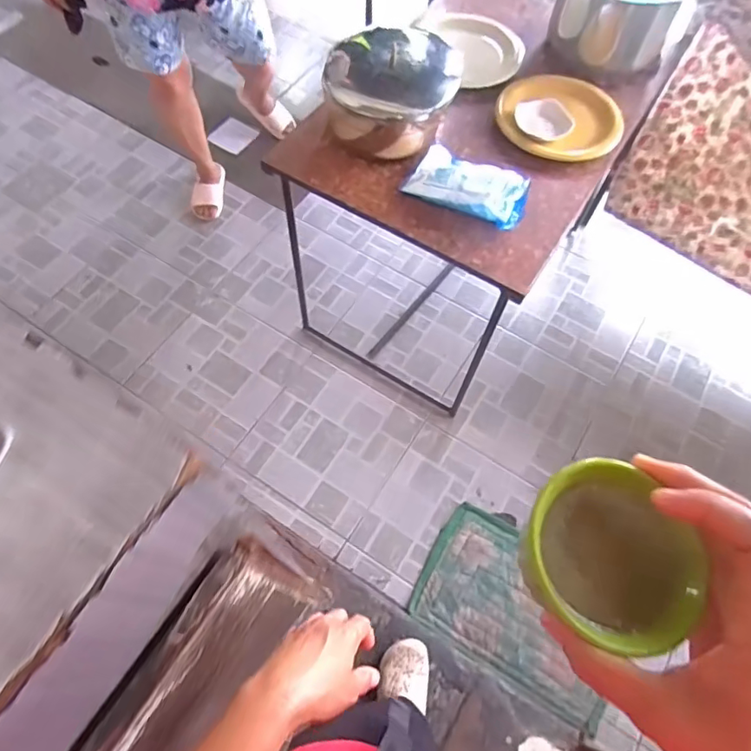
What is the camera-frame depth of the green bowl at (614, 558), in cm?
26.6
